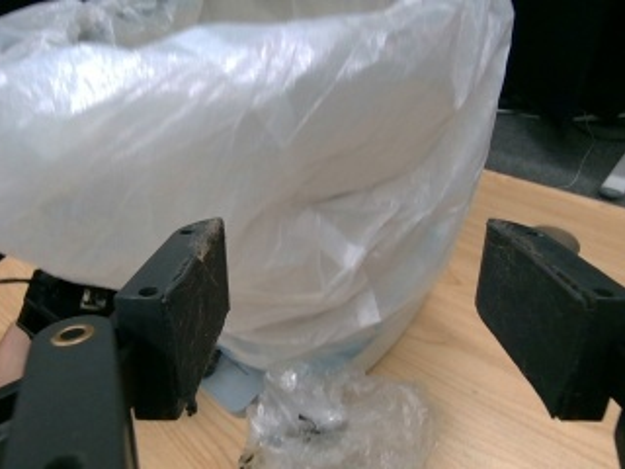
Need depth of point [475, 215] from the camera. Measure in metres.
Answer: around 0.426 metres
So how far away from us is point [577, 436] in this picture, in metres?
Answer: around 0.260 metres
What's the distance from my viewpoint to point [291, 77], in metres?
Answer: around 0.126 metres
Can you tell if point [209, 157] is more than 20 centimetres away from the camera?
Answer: no
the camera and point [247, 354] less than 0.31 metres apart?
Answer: yes
